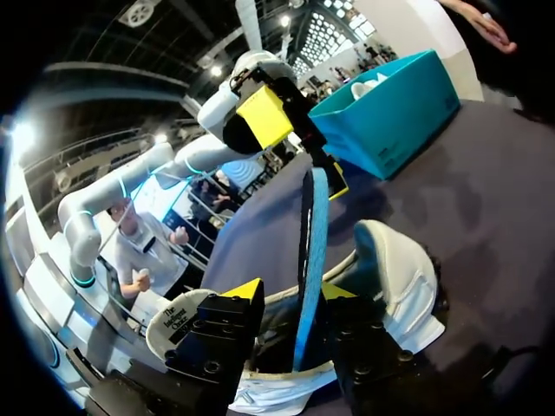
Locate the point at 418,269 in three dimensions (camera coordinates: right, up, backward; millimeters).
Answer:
(66, -29, -73)

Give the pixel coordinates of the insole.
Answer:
[310, 251]

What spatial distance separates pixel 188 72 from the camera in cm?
406.0

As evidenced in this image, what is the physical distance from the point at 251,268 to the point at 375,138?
371 millimetres

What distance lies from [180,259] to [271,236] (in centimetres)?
120.7

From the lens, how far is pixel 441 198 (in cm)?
17.4

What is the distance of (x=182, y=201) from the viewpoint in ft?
10.601

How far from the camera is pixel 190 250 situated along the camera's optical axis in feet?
8.457

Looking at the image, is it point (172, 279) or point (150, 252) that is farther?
point (172, 279)

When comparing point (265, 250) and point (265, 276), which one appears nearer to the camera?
point (265, 276)

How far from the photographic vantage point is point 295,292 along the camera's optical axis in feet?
0.415

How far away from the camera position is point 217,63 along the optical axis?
454.9cm

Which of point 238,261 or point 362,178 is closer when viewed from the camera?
point 362,178

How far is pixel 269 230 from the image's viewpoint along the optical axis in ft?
1.590

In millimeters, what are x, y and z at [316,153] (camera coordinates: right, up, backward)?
(31, 68, -202)

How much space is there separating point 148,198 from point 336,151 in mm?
2321

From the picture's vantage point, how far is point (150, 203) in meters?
1.823

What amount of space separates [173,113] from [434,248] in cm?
761.5
